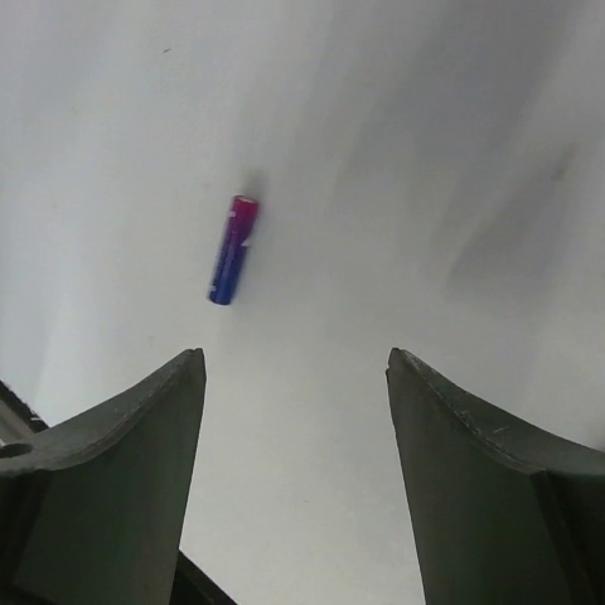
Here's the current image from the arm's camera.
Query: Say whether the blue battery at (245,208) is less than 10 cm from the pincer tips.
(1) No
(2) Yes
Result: 2
